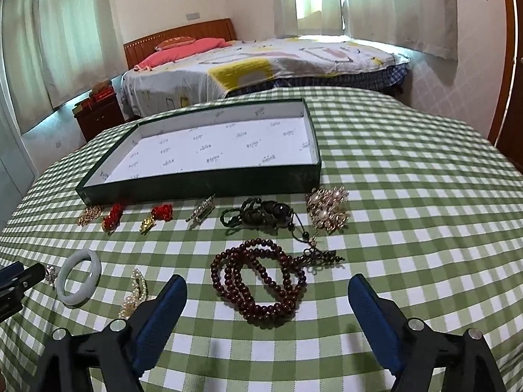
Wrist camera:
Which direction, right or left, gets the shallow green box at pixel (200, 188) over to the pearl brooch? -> Right
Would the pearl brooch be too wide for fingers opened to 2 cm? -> Yes
